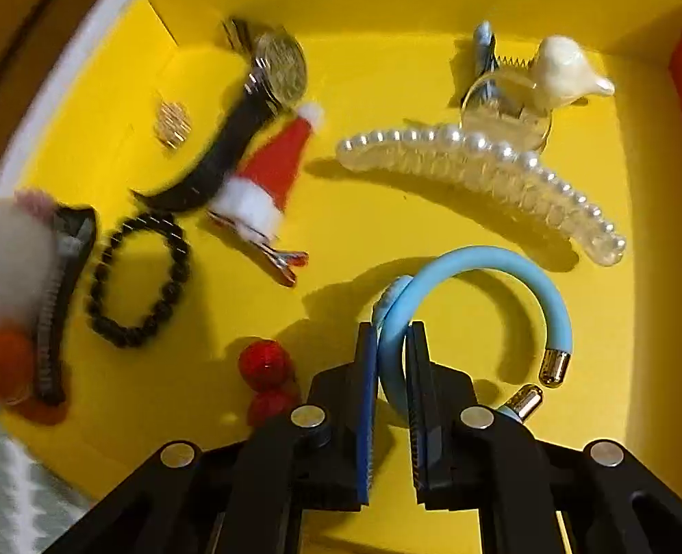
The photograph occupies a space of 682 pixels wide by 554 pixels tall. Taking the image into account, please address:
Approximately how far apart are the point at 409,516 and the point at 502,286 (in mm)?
90

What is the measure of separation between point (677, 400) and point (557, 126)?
5.07 inches

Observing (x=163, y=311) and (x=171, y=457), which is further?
(x=163, y=311)

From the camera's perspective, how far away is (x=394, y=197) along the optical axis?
170mm

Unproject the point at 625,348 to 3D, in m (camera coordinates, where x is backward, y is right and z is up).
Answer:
(-0.128, 0.102, -0.029)

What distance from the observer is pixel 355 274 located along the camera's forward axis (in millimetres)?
163

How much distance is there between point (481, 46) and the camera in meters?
0.172

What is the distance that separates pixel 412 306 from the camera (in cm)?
12.2

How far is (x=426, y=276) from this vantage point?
12.6 centimetres

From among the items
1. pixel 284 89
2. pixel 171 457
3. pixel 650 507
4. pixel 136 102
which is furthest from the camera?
pixel 136 102

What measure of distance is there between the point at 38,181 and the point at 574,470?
9.66 inches

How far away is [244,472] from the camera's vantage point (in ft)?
0.223

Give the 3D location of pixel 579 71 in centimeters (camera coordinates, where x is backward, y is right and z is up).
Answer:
(-14.1, 9.8, 8.4)

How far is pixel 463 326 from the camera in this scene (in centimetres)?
14.7

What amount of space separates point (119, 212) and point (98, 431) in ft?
0.377

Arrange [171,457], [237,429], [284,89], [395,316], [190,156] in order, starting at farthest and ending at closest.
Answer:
1. [190,156]
2. [284,89]
3. [237,429]
4. [395,316]
5. [171,457]

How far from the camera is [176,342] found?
17.4 cm

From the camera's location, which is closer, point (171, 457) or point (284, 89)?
point (171, 457)

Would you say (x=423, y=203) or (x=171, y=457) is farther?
(x=423, y=203)

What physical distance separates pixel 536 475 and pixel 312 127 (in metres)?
0.163

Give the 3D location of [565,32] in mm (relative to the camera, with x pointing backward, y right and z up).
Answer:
(-171, 115, 126)

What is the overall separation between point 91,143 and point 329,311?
0.560ft

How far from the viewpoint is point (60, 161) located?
0.188m
